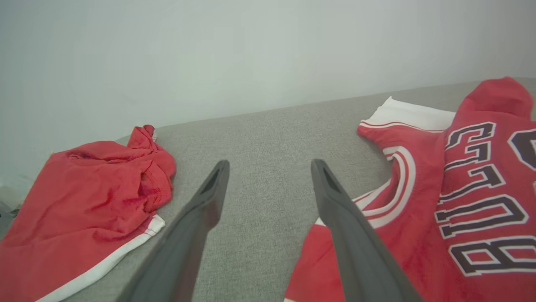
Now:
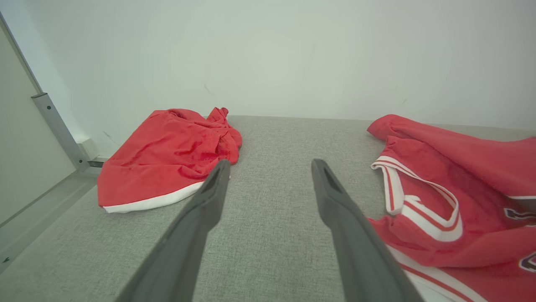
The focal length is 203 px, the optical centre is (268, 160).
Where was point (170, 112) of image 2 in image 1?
[69, 155]
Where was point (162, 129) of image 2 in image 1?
[63, 180]
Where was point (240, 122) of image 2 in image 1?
[172, 136]
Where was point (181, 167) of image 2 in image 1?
[95, 230]
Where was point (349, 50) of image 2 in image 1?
[279, 28]
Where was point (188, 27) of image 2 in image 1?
[81, 27]
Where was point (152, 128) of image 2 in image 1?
[51, 181]
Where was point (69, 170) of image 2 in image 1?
out of view
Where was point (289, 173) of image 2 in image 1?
[237, 198]
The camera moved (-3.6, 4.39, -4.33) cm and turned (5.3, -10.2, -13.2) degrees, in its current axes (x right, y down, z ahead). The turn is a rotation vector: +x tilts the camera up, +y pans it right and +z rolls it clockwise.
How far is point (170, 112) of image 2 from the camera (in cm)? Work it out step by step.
Same point in image 1: (69, 155)
Lens distortion: too large to triangulate
Depth by eye ≈ 33.0 cm
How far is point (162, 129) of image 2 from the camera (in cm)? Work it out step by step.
Same point in image 1: (63, 180)
Lens distortion: too large to triangulate
Depth by eye ≈ 31.2 cm
